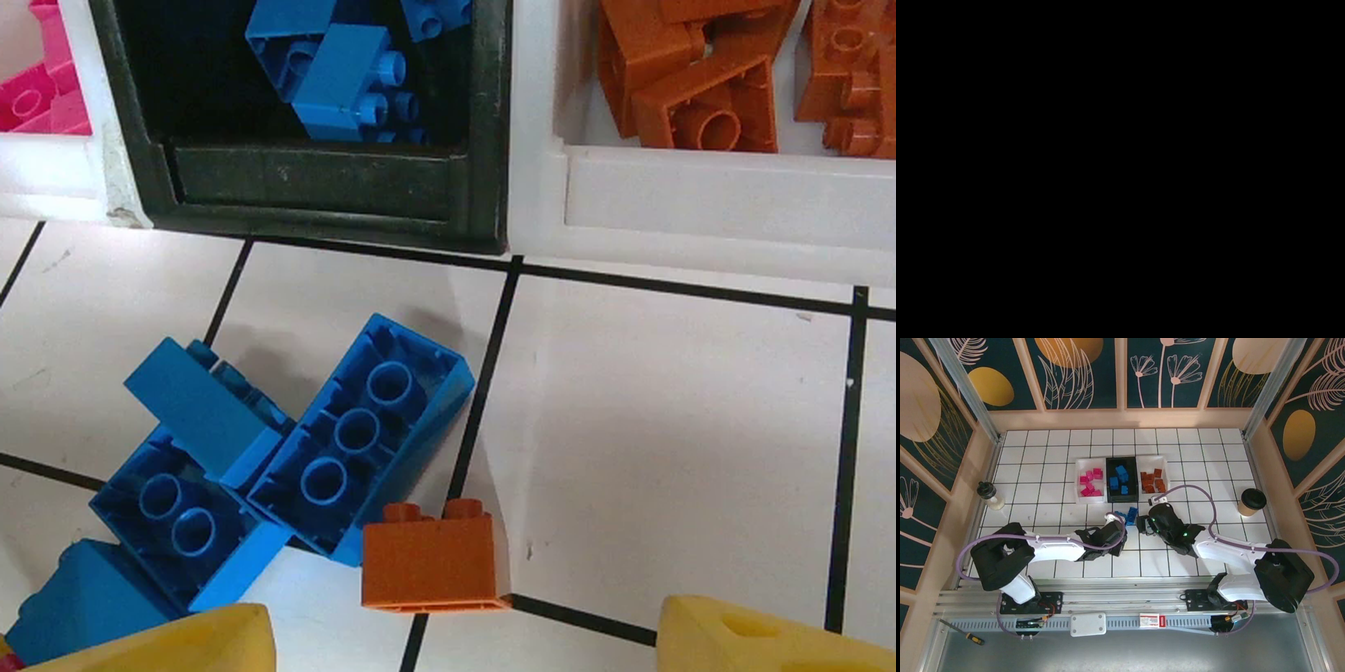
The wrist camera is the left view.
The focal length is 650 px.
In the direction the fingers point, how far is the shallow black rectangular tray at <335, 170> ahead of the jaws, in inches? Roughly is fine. 5 inches
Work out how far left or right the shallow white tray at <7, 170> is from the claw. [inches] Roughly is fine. Left: 6 inches
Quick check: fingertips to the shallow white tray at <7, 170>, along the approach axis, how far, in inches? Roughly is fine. 6 inches
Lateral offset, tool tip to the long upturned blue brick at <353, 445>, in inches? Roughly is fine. Left: 1 inch
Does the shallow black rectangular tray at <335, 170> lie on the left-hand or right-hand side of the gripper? Left
